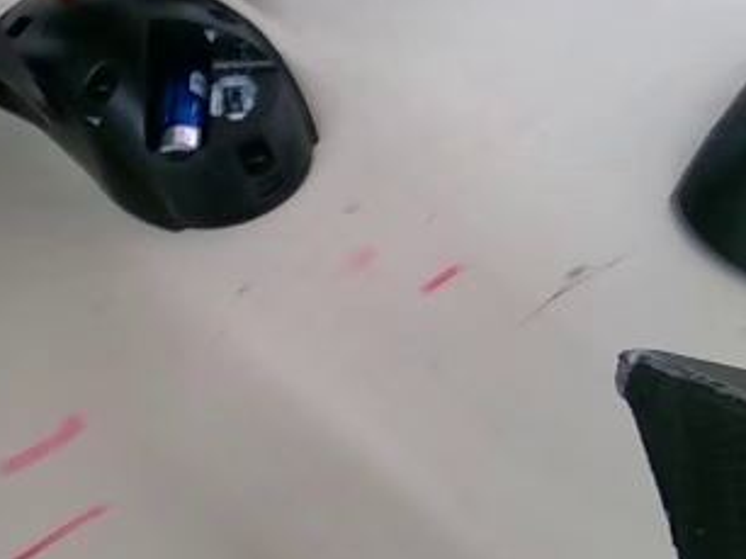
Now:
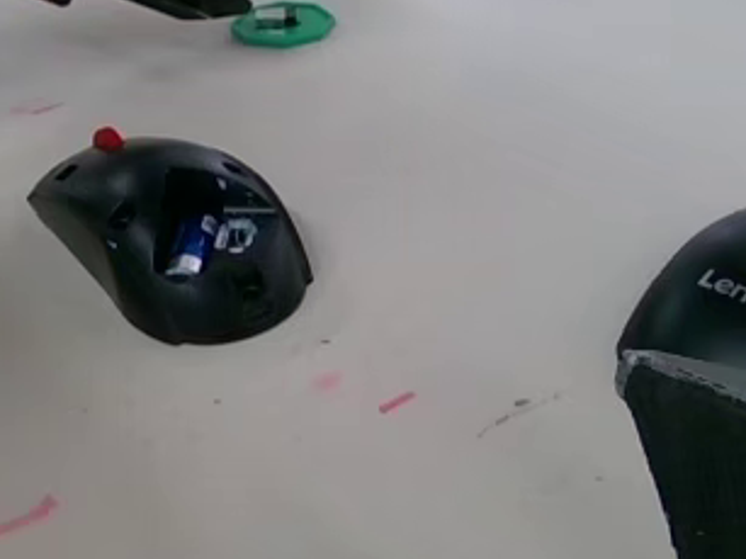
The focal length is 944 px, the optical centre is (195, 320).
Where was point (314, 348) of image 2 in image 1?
[338, 220]
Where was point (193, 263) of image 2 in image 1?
[189, 137]
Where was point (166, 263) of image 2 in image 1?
[159, 139]
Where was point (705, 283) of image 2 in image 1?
out of view
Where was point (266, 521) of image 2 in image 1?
[314, 434]
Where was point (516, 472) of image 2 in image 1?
[576, 360]
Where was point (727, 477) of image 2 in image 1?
on the gripper
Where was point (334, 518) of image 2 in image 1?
[388, 427]
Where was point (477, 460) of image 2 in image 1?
[533, 348]
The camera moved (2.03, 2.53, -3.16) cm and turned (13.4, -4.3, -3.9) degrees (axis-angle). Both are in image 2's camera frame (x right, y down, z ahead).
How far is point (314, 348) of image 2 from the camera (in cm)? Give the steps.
Same point in image 1: (338, 220)
Lens distortion: small
Corrected for the turn = (338, 220) rotated by (-13.4, 4.3, 3.9) degrees = (411, 455)
Disparity in y = 455 - 348 = 107 px
Pixels from centre = 455 - 320 = 135 px
Depth = (focal length · move down - pixels from centre · move ahead) / disparity = (944 · 2.53 - 135 · (-3.16)) / 107 = (2388.32 - (-426.6)) / 107 = 2814.92 / 107 = 26.3 cm
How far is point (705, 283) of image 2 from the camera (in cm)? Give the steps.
Same point in image 1: out of view, so can't triangulate
Depth by eye ≈ 23.7 cm
